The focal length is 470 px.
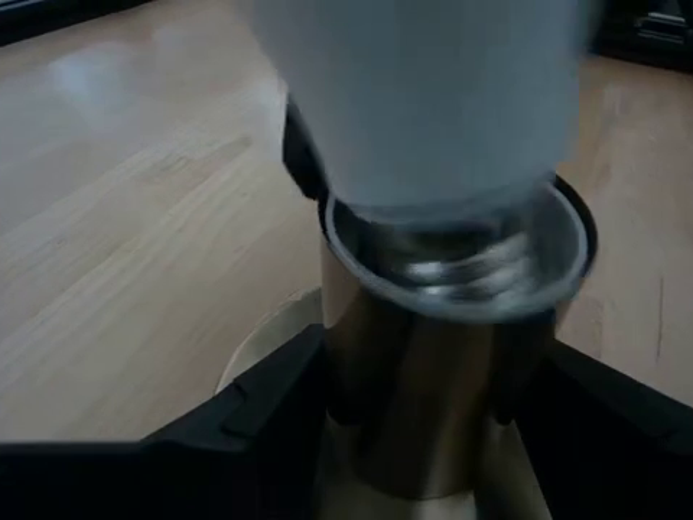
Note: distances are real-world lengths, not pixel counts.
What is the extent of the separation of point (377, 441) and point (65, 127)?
0.829 feet

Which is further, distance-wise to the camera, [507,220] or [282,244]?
[282,244]

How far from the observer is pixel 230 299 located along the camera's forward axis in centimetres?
16.9

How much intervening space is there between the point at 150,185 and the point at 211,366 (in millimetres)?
110

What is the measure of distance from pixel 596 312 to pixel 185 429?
15.8 centimetres

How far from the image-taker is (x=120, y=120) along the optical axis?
26.9 centimetres

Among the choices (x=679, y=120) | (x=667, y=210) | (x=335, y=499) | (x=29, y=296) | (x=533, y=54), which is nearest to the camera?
(x=533, y=54)

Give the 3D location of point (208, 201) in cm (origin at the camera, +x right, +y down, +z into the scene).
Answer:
(-6.1, -2.6, 21.4)

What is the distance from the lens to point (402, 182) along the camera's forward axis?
59 millimetres

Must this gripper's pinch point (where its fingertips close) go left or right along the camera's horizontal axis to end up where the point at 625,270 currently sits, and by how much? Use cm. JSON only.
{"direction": "right", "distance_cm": 10.0}

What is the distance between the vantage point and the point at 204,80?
12.50 inches

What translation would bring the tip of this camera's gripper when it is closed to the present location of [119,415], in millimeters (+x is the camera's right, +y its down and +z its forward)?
(-81, 24, 26)

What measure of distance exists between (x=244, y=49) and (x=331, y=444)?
33.8cm

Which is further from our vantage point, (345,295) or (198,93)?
(198,93)

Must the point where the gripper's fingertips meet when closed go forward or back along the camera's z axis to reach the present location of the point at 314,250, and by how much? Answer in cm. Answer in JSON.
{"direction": "forward", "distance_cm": 8.2}

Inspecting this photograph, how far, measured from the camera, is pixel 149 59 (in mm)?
339

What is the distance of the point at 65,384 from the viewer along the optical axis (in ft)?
0.465

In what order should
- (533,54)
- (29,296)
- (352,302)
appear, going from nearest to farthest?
(533,54)
(352,302)
(29,296)

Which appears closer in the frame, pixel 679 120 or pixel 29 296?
pixel 29 296

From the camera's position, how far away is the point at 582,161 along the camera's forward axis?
0.255 metres

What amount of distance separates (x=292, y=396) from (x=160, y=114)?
0.817 feet

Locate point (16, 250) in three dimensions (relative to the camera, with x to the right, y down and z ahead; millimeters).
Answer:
(-125, -4, 184)

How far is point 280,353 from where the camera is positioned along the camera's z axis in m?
0.087

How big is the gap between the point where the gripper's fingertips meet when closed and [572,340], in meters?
0.082

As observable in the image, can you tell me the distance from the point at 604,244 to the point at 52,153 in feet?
0.873

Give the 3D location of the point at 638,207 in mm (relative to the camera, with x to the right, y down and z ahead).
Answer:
(146, -26, 223)

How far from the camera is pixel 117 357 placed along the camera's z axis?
149 millimetres
